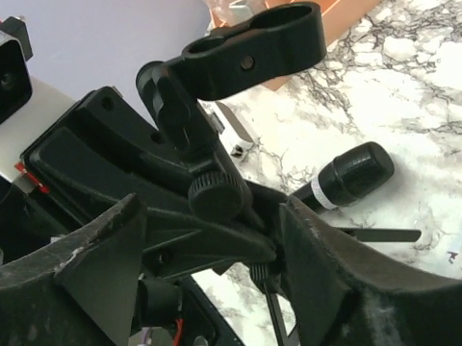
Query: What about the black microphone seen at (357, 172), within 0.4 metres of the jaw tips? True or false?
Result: true
